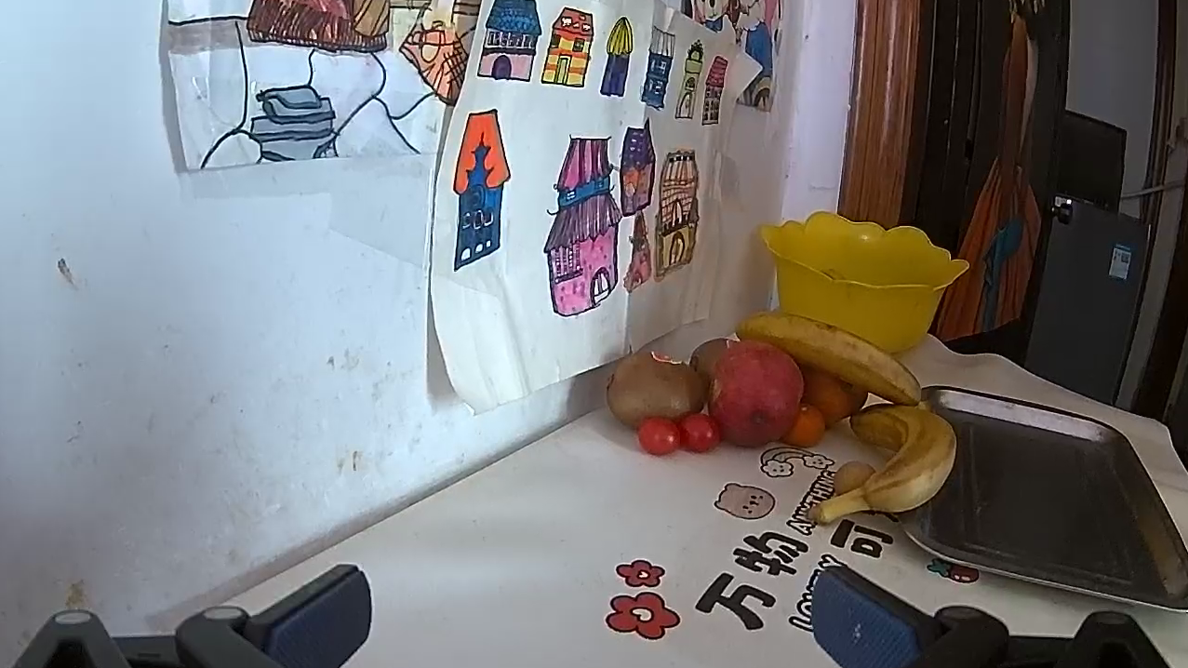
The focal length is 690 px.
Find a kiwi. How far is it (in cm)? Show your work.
Pixel: (655, 390)
Edge pixels: (607, 397), (702, 374)
Span in the image = sqrt((702 - 607)^2 + (397 - 374)^2) = 98 px
Physical span: about 6.6 cm
Distance = focal length * physical span / span in the image = 690 * 6.6 / 98 = 46.5 cm
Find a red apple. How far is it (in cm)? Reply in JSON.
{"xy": [755, 393], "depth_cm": 43.1}
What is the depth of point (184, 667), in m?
0.078
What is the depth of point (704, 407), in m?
0.465
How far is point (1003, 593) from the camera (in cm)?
31.3
